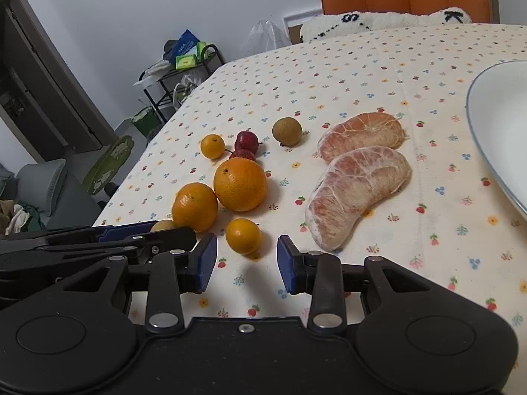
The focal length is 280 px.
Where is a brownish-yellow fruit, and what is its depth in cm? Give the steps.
Pixel: (287, 129)
Edge pixels: (272, 131), (302, 131)
Apparent size = 302 - 272 = 30 px
True size ≈ 2.7 cm
Distance from the camera = focal length * true size / apparent size = 280 * 2.7 / 30 = 25.2 cm
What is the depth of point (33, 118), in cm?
282.6
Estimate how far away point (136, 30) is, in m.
1.827
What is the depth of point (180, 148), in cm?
33.7
